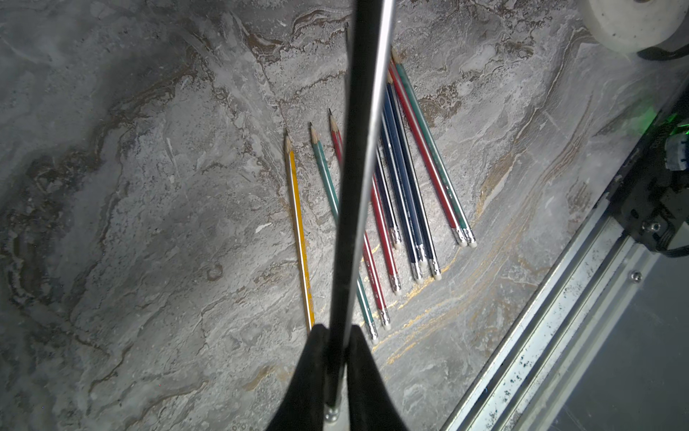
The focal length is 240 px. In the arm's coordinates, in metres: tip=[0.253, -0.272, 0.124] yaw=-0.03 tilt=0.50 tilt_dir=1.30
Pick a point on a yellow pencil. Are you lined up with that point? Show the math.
Yellow pencil: pixel (293, 186)
Going straight down, the gripper lands at: (339, 340)
Offset right in the image ≈ -0.025 m
Offset up in the image ≈ 0.066 m
Image right, in the arm's axes = (cos(yaw), sin(yaw)) = (cos(-0.03), sin(-0.03)) = (1.000, -0.030)
Image up, in the arm's axes = (-sin(yaw), cos(yaw)) = (0.030, 1.000)
Move = offset right × image right + offset up × image up = -0.025 × (1.000, -0.030) + 0.066 × (0.030, 1.000) = (-0.023, 0.067) m
New position = tip + move = (0.253, -0.272) + (-0.023, 0.067) = (0.230, -0.205) m
Length of the move = √((-0.023)² + 0.067²) = 0.071 m
Lined up (within 0.02 m)? 0.071 ≥ 0.02, so no
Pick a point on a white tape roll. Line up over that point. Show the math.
White tape roll: pixel (613, 29)
Going straight down, the gripper lands at: (339, 340)
Offset right in the image ≈ 0.284 m
Offset up in the image ≈ 0.212 m
Image right, in the arm's axes = (cos(yaw), sin(yaw)) = (cos(-0.03), sin(-0.03)) = (1.000, -0.030)
Image up, in the arm's axes = (-sin(yaw), cos(yaw)) = (0.030, 1.000)
Move = offset right × image right + offset up × image up = 0.284 × (1.000, -0.030) + 0.212 × (0.030, 1.000) = (0.290, 0.203) m
New position = tip + move = (0.253, -0.272) + (0.290, 0.203) = (0.543, -0.069) m
Length of the move = √(0.290² + 0.203²) = 0.354 m
Lined up before the move (within 0.02 m)? 0.354 ≥ 0.02, so no
